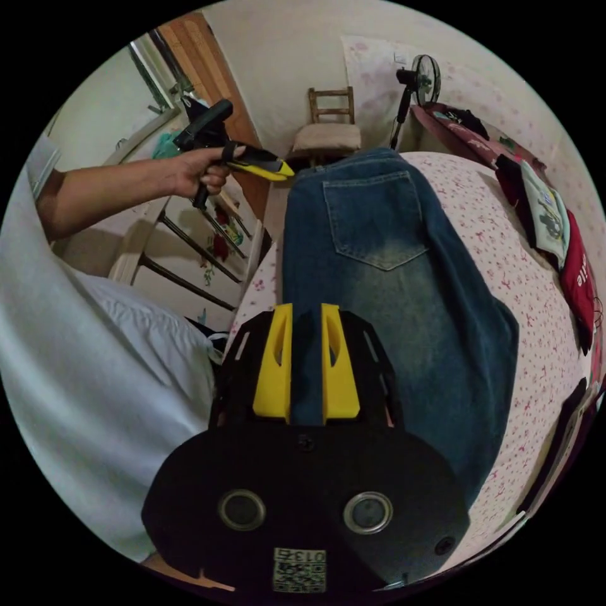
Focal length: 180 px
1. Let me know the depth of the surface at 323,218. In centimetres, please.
24.2cm
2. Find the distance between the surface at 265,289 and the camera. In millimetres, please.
246mm
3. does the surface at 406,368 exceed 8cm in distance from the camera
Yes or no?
Yes
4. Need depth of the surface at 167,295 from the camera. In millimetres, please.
415mm
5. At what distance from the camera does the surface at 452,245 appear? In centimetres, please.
19.1cm
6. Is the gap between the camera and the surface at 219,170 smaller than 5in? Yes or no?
No
